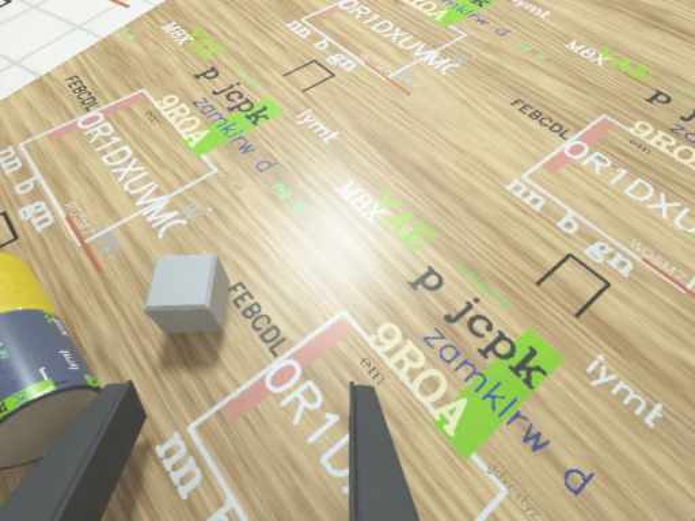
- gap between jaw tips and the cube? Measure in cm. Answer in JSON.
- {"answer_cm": 3.9}
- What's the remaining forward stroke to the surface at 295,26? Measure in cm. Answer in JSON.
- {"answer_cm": 21.2}
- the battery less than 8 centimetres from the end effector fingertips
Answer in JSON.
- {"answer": true}
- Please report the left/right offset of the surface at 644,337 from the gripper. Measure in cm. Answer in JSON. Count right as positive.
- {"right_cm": 13.6}
